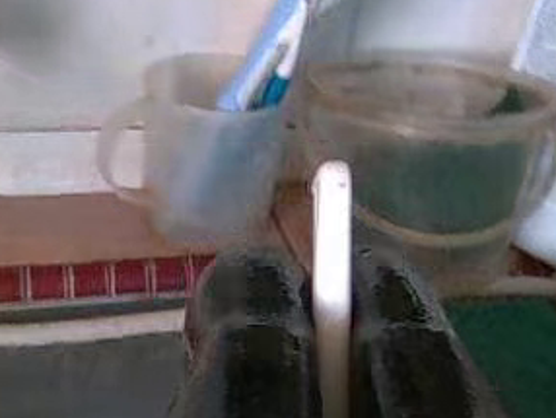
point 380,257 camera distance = 9.5 cm.
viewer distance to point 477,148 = 33.5 cm.
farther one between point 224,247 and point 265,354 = Point 224,247.
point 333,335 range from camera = 8.2 cm.
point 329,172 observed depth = 8.4 cm.
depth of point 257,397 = 6.6 cm.
